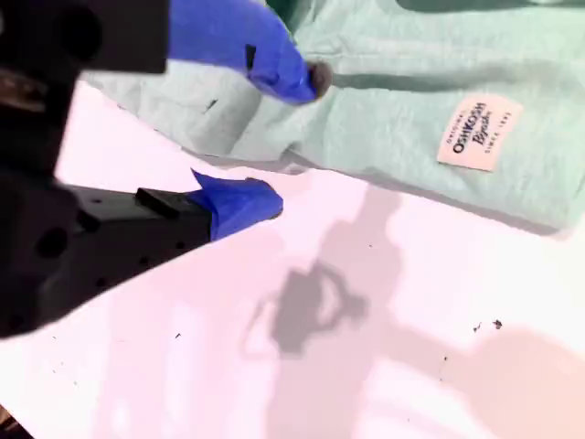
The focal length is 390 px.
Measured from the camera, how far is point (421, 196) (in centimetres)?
14.4

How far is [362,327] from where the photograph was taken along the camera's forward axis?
0.527ft

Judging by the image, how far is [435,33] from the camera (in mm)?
132

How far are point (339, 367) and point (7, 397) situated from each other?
1.181 feet

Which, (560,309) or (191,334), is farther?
(191,334)

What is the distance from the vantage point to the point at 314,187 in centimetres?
16.9

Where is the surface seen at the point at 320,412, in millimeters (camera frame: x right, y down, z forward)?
(3, 95, 172)

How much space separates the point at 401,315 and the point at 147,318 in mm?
165

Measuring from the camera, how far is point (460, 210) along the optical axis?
5.37 inches

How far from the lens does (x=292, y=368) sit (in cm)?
18.1

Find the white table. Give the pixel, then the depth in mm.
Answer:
[366, 367], 160 mm

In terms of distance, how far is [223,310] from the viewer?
0.205m

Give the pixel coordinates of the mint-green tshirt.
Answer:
(411, 82)

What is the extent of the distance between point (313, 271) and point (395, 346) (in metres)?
0.046

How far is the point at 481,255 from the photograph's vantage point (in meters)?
0.134

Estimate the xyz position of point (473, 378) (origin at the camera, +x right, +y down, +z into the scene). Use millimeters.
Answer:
(55, 62, 137)

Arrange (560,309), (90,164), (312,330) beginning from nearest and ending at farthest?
(560,309)
(312,330)
(90,164)

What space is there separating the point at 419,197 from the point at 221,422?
0.165 meters

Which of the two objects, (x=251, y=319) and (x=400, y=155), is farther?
(x=251, y=319)
